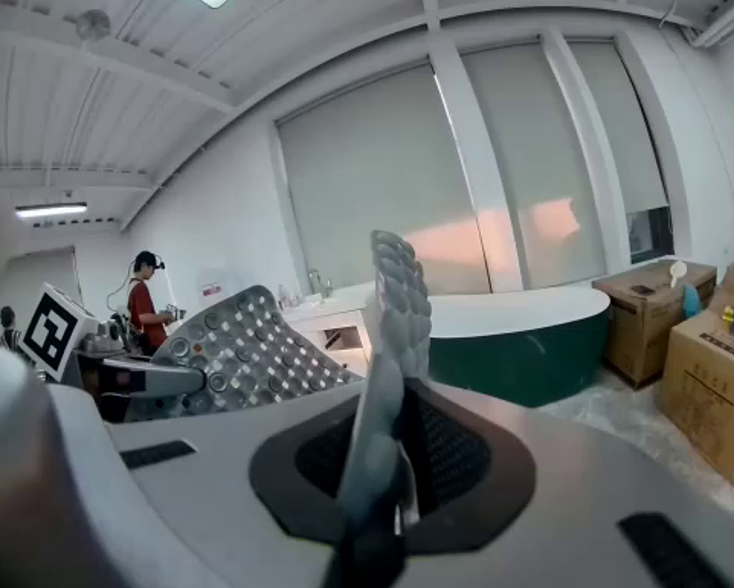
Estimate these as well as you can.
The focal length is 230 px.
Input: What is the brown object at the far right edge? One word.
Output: Box
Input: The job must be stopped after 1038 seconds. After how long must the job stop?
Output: 1038 seconds
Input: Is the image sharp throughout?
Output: No, somewhat soft and blurry
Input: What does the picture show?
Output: A wide-angle view of a white room where grippers hold a grey bumpy mat, with a green and white bathtub, cardboard boxes and a person in a red shirt in the background.
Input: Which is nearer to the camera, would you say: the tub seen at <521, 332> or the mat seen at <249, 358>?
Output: the mat
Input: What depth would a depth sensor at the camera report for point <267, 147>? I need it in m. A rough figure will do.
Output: 1.9 m
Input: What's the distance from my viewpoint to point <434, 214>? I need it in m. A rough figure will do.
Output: 1.7 m
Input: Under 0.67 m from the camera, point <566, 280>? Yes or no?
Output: no
